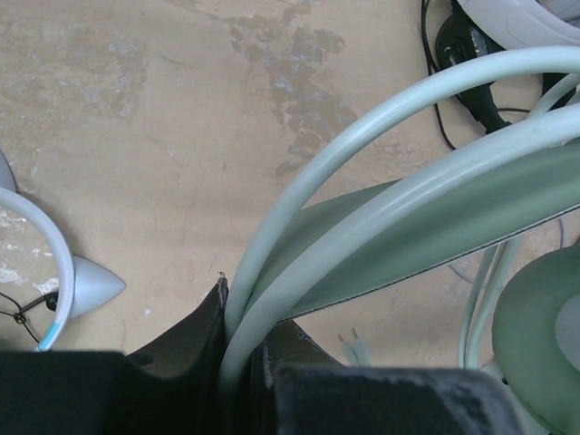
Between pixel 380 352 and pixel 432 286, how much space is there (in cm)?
9.7

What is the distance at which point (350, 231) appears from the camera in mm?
80

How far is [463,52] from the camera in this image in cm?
42.2

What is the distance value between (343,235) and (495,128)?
43.4 cm

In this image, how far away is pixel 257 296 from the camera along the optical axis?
98 mm

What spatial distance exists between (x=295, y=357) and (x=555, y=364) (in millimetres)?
128

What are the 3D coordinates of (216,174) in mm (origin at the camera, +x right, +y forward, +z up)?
(-74, 383, 42)

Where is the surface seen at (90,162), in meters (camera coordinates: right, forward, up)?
(-0.184, 0.347, 0.050)

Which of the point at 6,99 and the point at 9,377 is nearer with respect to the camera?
the point at 9,377

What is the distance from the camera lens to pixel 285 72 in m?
0.411

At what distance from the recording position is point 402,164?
0.449m

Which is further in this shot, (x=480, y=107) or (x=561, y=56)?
(x=480, y=107)

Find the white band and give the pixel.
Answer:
(55, 245)

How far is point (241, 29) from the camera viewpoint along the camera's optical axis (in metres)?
0.398

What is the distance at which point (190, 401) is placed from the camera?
0.066 metres

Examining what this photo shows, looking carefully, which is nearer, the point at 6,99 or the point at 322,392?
the point at 322,392

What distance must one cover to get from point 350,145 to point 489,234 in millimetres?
38

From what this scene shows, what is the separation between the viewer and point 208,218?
378 millimetres
